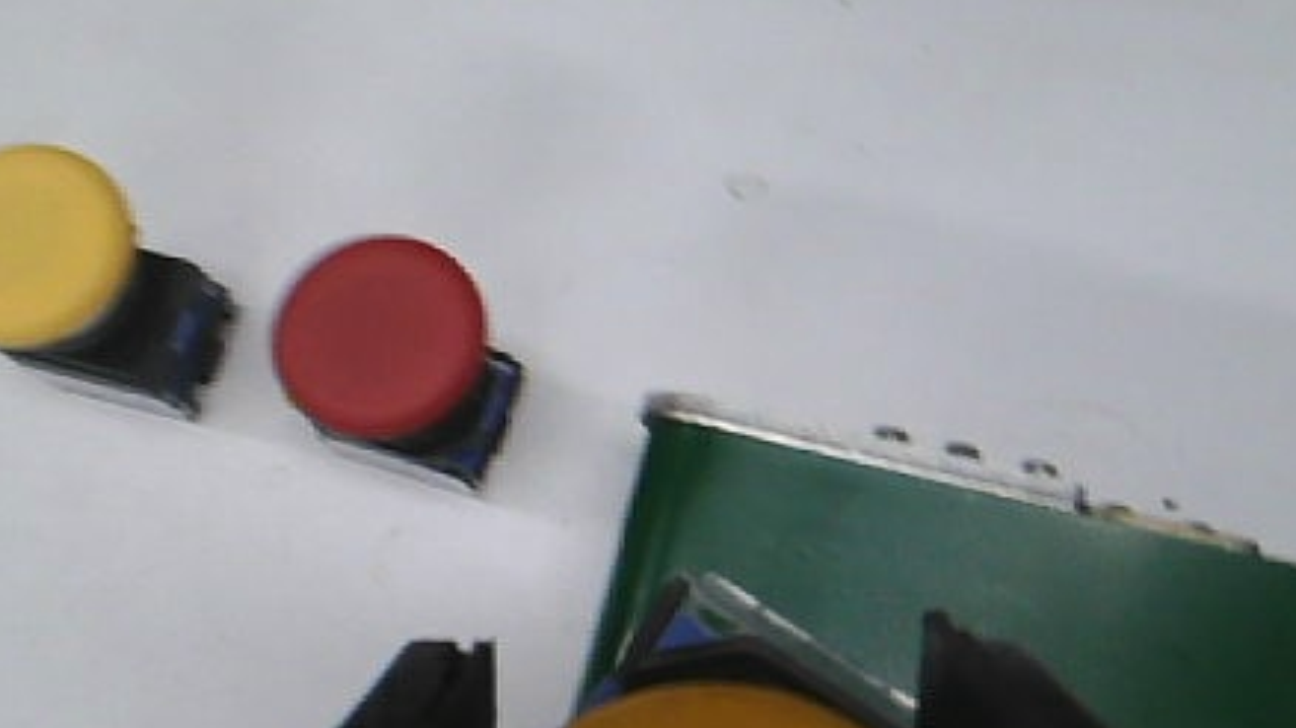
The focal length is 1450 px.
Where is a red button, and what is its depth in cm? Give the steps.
Pixel: (380, 344)
Edge pixels: (276, 338), (483, 338)
Size in the image = 483 - 276 = 207 px
Physical size ~ 3.6 cm
Depth = focal length * physical size / size in the image = 1450 * 3.6 / 207 = 25.2 cm
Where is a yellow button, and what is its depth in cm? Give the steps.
Pixel: (25, 241)
Edge pixels: (25, 146), (25, 347)
Size in the image = 347 - 146 = 201 px
Physical size ~ 3.6 cm
Depth = focal length * physical size / size in the image = 1450 * 3.6 / 201 = 26.0 cm
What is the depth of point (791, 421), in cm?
33.2
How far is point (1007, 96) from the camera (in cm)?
35.6
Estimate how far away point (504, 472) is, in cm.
32.7
